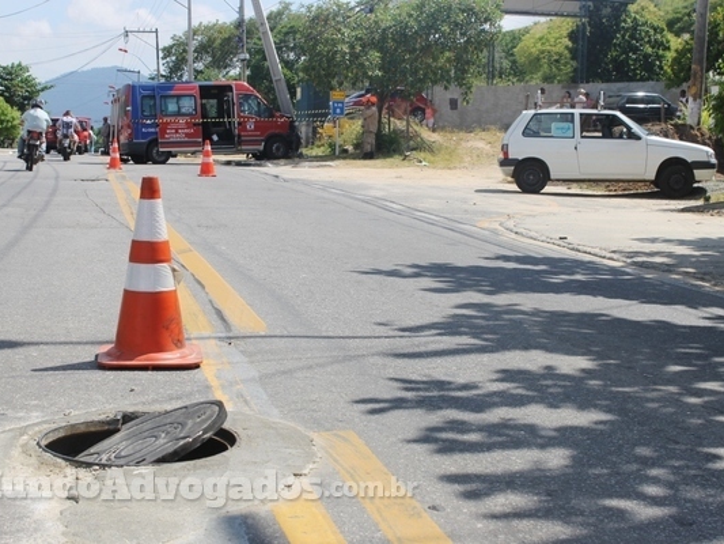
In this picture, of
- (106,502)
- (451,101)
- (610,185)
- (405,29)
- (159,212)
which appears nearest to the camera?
(106,502)

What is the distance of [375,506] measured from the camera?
12.7 ft

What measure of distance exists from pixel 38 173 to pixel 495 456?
19.6 metres

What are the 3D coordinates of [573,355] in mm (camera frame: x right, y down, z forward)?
(1296, 511, 6435)

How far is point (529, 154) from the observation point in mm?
21181

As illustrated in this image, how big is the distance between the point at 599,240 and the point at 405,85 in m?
21.1

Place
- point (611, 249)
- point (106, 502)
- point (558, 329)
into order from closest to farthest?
point (106, 502) → point (558, 329) → point (611, 249)

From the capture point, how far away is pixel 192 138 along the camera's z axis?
107 feet

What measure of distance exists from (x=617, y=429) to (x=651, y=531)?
1221 millimetres

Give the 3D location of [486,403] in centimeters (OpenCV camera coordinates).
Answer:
(63, 66, 531)

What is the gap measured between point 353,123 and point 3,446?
34.2 meters

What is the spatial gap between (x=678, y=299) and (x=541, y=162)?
41.8 ft

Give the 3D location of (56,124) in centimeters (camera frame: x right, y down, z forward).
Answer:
(-1250, -603, 4288)

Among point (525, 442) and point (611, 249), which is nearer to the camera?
point (525, 442)

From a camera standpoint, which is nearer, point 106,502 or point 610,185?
point 106,502

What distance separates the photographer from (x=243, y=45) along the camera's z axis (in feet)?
164

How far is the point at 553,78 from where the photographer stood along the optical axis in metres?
69.8

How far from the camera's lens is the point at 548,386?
18.6 ft

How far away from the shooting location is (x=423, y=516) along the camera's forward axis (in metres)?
3.80

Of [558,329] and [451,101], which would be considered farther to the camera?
[451,101]

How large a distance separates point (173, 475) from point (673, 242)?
10143 millimetres

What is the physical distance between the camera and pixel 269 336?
21.7ft

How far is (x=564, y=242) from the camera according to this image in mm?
12799
